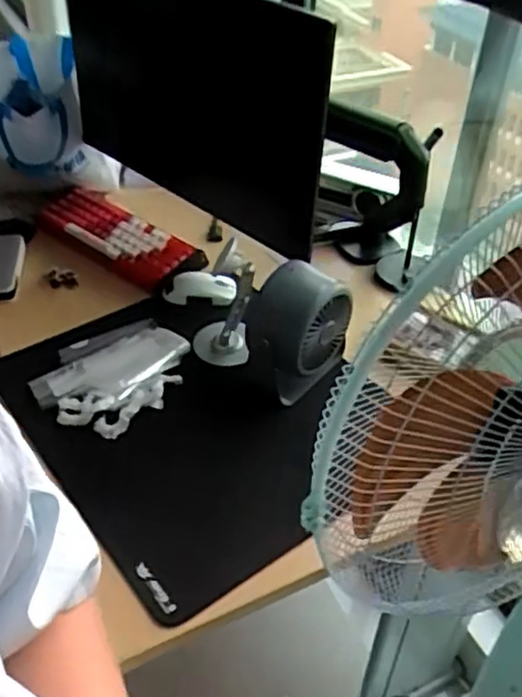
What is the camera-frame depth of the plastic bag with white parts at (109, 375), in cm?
92.1
